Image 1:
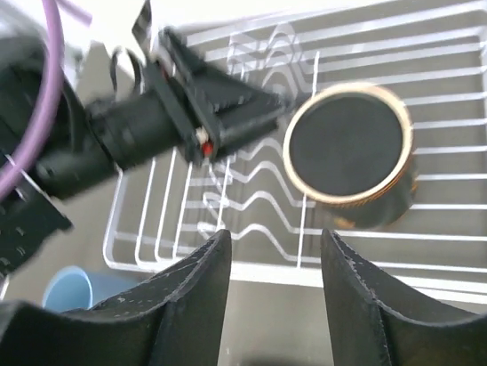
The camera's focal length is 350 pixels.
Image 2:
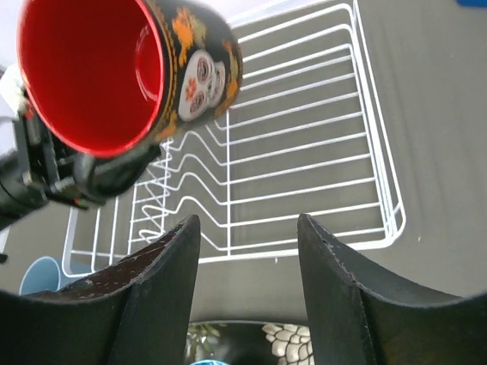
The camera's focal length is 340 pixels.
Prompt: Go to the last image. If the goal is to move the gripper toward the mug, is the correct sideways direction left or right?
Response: Left.

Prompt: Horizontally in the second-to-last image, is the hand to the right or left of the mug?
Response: Left.

